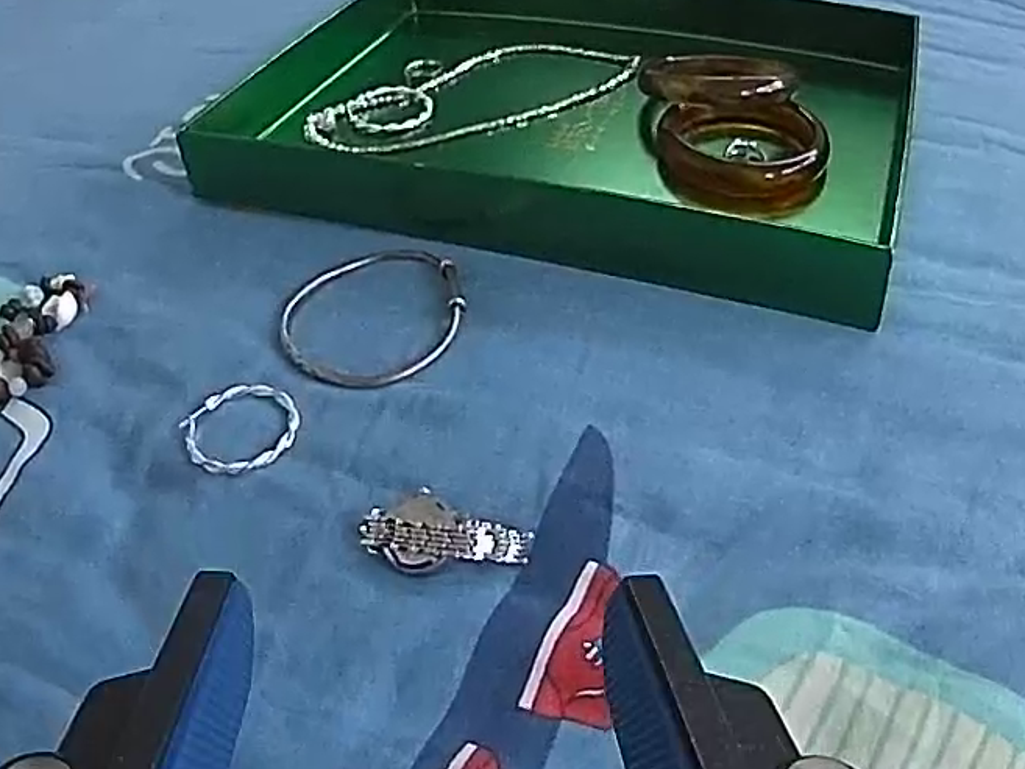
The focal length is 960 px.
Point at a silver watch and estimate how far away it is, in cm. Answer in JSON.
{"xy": [445, 534], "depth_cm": 26.7}
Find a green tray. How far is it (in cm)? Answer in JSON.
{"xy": [531, 234], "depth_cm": 35.5}
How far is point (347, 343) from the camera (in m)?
0.34
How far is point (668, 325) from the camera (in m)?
0.32
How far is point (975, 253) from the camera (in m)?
0.33
